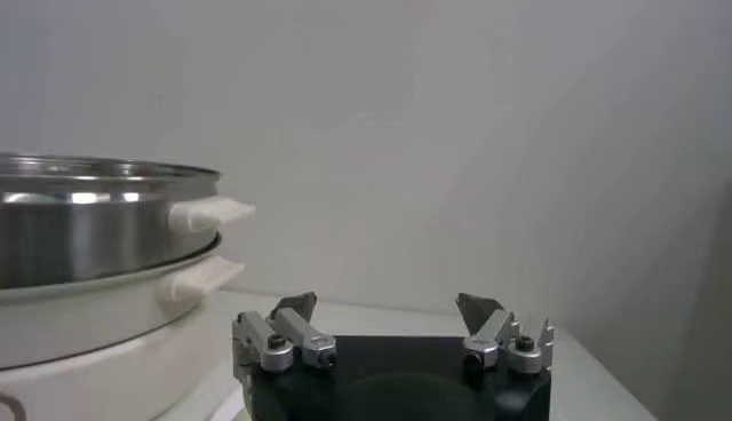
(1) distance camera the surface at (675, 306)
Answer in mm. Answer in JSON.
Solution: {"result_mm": 578}
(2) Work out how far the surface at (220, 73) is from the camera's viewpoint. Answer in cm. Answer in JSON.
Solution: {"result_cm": 61.7}
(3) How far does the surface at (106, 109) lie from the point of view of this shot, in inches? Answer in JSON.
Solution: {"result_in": 25.3}
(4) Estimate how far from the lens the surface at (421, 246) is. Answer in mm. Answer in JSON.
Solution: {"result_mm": 615}
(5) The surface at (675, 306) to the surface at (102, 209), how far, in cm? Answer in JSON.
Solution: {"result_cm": 75.0}
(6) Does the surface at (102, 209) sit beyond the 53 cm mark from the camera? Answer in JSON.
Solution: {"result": false}
